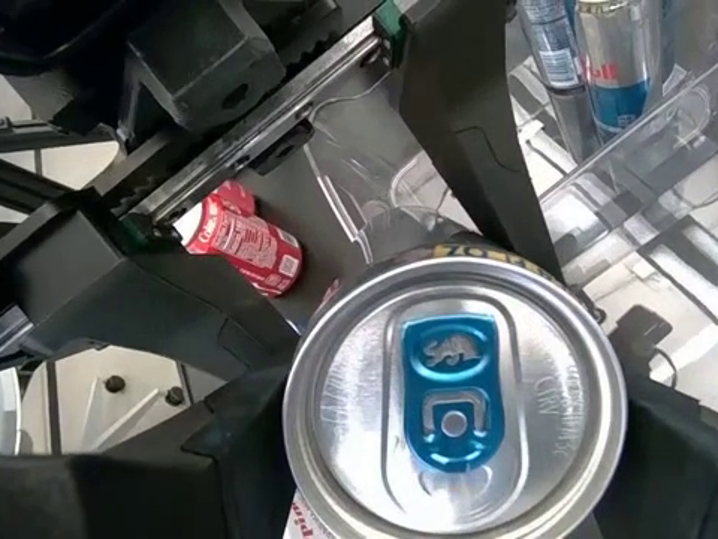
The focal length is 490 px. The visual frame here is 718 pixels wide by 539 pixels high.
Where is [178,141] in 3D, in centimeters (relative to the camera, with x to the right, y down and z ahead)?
(-4.0, -2.9, 11.2)

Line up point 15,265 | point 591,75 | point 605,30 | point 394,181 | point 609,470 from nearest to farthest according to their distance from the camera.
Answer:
1. point 609,470
2. point 15,265
3. point 605,30
4. point 591,75
5. point 394,181

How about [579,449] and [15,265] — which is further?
[15,265]

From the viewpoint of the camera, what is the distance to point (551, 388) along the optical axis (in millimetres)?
76

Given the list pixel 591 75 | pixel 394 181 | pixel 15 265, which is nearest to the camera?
pixel 15 265

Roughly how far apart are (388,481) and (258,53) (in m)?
0.082

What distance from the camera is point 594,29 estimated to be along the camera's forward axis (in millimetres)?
251

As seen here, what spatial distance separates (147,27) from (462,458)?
9.8cm

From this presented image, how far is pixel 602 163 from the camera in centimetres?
26.9

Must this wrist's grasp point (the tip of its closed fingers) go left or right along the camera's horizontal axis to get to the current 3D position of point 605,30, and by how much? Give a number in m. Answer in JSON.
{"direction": "right", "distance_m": 0.114}

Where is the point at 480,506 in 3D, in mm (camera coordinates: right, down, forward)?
(20, 39, 79)

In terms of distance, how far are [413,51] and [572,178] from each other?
0.199 metres

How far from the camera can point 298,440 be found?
7.9 cm

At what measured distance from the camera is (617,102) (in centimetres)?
28.9

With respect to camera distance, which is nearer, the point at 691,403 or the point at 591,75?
the point at 691,403

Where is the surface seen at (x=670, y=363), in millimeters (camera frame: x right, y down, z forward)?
(192, 58, 285)

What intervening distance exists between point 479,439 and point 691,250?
294 millimetres

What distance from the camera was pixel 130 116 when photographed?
0.343 ft

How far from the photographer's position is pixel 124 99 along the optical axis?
103mm

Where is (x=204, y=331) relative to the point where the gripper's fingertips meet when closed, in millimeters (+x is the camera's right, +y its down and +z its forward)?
(-53, -5, 6)

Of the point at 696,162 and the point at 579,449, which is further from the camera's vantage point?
the point at 696,162

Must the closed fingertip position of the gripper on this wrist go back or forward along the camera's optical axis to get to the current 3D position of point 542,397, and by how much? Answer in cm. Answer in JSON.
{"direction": "back", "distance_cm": 3.2}

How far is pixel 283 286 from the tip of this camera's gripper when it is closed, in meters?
0.366

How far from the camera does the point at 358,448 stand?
0.081 metres

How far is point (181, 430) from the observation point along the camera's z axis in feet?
0.215

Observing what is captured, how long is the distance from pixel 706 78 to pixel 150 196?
0.937 ft

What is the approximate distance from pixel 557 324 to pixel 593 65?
259 millimetres
